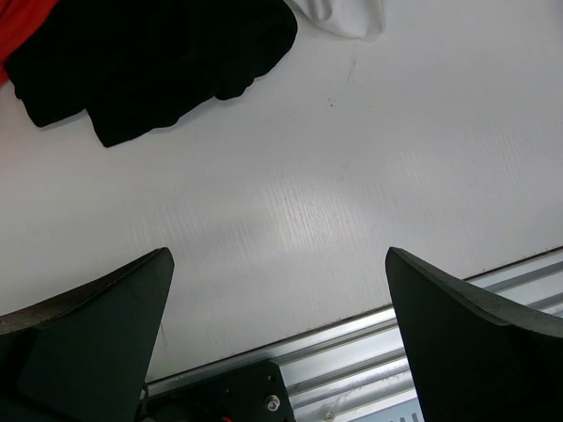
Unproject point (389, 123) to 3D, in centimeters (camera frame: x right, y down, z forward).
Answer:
(10.7, -8.7, 36.5)

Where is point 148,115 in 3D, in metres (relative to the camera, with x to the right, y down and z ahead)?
(-0.118, -0.085, 0.328)

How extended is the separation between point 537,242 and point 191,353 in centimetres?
35.7

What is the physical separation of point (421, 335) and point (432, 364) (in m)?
0.010

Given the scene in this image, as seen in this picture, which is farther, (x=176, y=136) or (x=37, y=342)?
(x=176, y=136)

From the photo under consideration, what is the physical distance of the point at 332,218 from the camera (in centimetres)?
35.6

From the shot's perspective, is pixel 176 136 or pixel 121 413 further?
pixel 176 136

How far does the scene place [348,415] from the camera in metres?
0.342

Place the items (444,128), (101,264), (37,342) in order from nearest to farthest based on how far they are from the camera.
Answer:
(37,342), (101,264), (444,128)

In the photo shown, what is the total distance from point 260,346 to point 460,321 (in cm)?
28.3

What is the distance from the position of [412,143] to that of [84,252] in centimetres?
33.1

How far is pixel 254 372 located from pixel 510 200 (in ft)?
0.992

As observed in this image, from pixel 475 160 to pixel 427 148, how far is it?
0.051 metres

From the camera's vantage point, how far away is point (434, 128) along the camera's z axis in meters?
0.367

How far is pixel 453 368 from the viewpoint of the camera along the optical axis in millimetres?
92

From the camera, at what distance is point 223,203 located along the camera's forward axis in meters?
0.350

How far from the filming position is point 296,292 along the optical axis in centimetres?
34.9

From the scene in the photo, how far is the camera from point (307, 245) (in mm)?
353

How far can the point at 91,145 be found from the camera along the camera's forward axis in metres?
0.346

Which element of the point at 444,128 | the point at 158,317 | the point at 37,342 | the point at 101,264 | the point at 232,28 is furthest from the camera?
the point at 444,128

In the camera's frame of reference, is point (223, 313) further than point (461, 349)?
Yes

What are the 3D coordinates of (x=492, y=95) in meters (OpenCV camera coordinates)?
(0.216, -0.118, 0.373)

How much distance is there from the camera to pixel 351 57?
36.6cm
